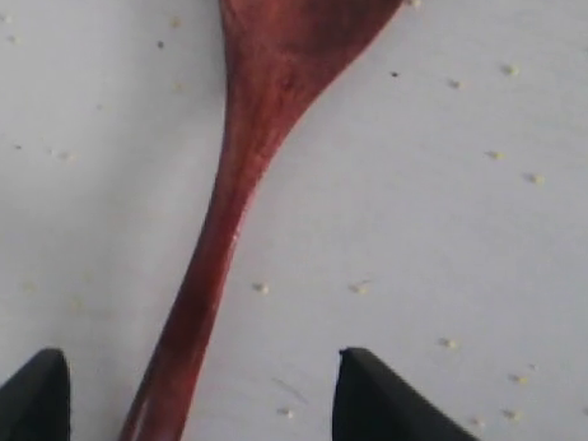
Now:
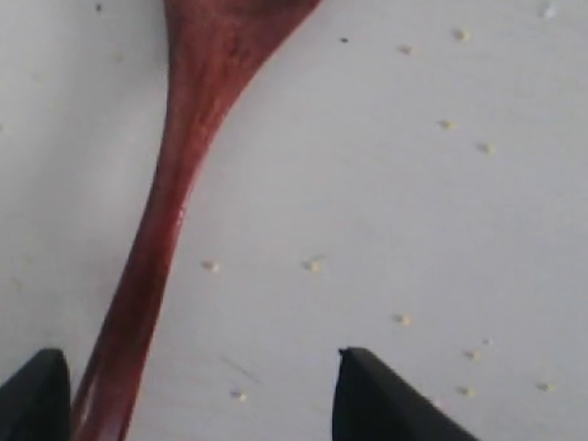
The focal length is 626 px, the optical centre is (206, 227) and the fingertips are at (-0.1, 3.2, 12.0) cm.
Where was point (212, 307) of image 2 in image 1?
[262, 327]
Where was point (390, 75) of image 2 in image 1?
[439, 108]
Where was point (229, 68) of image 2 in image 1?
[284, 101]
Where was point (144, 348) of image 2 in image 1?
[197, 364]
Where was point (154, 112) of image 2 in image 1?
[211, 142]
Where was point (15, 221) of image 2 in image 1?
[76, 242]
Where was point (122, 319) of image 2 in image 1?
[176, 335]
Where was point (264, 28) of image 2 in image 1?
[318, 65]
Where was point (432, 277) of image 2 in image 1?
[478, 302]
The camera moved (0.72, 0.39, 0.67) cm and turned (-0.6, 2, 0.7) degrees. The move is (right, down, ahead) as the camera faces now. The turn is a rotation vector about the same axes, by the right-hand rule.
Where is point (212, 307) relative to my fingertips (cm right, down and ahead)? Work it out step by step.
Same point in image 1: (262, 327)
Lens distortion: small
With the camera's turn undone = (262, 327) rotated by (0.6, -2, -0.7) degrees = (241, 319)
Shift in x = 241 − 212 = 29 px
Pixels from centre = 241 − 206 = 35 px
Depth = (focal length × move right − pixels from centre × move ahead) / shift = (626 × 0.72 − 35 × 0.67) / 29 = (450.72 − 23.45) / 29 = 427.27 / 29 = 14.7 cm
Right of the camera = (x − centre x) × depth / focal length = (212 − 206) × 14.7 / 626 = 0.1 cm
Down from the camera = (y − centre y) × depth / focal length = (307 − 227) × 14.7 / 626 = 1.9 cm
From the fingertips = (right, down, depth) − fingertips = (0.1, 1.9, 14.7) − (-0.1, 3.2, 12.0) = (0.2, -1.3, 2.7) cm
Would closing now pinch that exact spot? no
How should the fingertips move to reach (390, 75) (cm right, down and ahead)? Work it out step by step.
Same point in image 1: (439, 108)
Lens distortion: small
With the camera's turn undone = (439, 108) rotated by (0.6, -2, -0.7) degrees = (413, 100)
Shift in y = 100 − 75 = 25 px
Pixels from centre = 100 − 227 = -127 px
Depth = (focal length × move down − pixels from centre × move ahead) / shift = (626 × 0.39 − (-127) × 0.67) / 25 = (244.14 − (-85.09)) / 25 = 329.23 / 25 = 13.2 cm
Right of the camera = (x − centre x) × depth / focal length = (390 − 206) × 13.2 / 626 = 3.9 cm
Down from the camera = (y − centre y) × depth / focal length = (75 − 227) × 13.2 / 626 = -3.2 cm
From the fingertips = (right, down, depth) − fingertips = (3.9, -3.2, 13.2) − (-0.1, 3.2, 12.0) = (4.0, -6.4, 1.2) cm
Would closing now pinch that exact spot? no
